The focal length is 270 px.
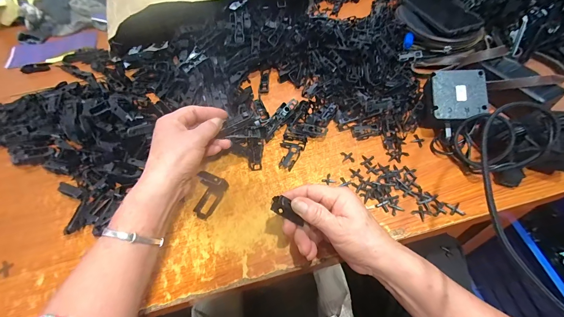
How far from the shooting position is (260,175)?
0.41 meters

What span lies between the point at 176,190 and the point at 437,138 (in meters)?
0.38

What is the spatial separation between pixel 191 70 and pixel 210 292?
0.40 m

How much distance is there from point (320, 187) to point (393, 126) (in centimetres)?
19.4

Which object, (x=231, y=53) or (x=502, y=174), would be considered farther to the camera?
(x=231, y=53)

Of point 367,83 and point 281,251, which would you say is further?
point 367,83

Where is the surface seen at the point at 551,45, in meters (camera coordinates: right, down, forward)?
(0.495, -0.207, 0.493)

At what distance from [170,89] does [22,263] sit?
0.34m

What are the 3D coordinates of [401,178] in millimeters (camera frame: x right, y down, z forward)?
(169, 29, 381)

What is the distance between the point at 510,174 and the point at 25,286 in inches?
25.16

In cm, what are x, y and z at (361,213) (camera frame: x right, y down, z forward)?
(8.5, 5.8, 28.5)

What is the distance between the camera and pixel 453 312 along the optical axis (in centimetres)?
25.9

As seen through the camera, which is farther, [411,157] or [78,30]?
[78,30]

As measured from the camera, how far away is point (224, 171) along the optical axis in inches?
16.49

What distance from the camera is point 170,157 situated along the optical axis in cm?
29.0

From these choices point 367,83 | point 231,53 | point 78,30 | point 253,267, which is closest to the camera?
point 253,267

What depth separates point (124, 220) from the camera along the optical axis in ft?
0.84

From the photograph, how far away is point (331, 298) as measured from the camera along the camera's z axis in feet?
1.34

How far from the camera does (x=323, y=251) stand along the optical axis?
12.81 inches

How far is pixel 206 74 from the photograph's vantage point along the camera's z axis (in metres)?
0.51

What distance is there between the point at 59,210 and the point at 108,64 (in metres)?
0.38

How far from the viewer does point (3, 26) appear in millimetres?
797

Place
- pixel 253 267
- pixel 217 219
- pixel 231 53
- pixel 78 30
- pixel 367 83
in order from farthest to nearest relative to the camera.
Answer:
pixel 78 30 > pixel 231 53 > pixel 367 83 > pixel 217 219 > pixel 253 267
